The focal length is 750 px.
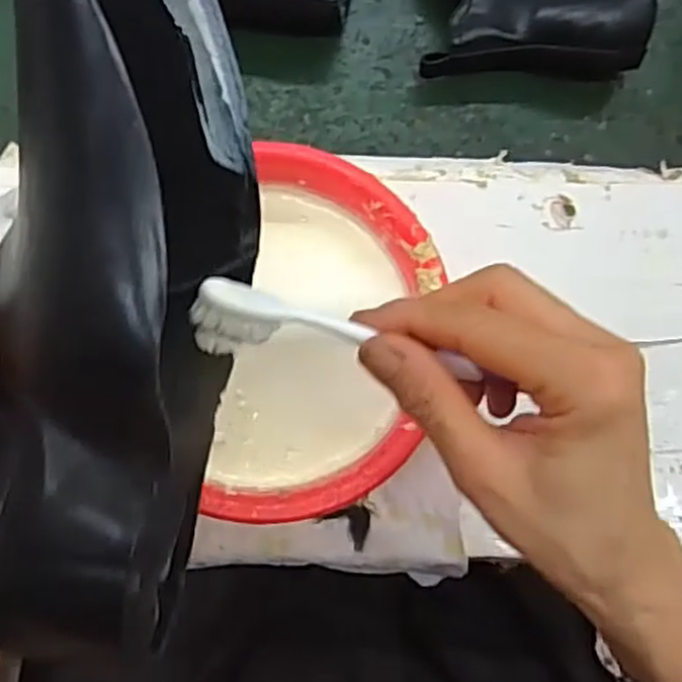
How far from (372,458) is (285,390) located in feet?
0.197

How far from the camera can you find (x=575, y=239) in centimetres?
48.8

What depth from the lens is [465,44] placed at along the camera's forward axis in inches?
20.00

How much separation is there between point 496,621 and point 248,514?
0.799ft

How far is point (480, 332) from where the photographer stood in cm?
27.2

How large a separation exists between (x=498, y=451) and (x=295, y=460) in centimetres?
15.1

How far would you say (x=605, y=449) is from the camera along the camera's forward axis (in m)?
0.260

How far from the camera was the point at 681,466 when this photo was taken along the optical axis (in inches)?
18.58

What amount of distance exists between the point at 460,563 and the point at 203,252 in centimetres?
26.7

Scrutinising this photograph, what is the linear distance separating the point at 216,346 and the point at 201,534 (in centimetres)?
18.6

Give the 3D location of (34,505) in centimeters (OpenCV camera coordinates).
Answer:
(-8.7, 4.6, 20.8)

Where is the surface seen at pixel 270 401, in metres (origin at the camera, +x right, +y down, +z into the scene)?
(-0.039, 0.031, 0.401)

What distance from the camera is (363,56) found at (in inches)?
21.11

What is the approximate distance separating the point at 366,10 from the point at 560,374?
1.272 ft

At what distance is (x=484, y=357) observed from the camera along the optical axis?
272 millimetres

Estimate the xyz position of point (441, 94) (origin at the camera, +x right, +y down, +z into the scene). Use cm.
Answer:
(7.0, -17.8, 53.2)

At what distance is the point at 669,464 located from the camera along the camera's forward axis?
1.550 feet

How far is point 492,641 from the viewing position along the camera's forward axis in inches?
20.35
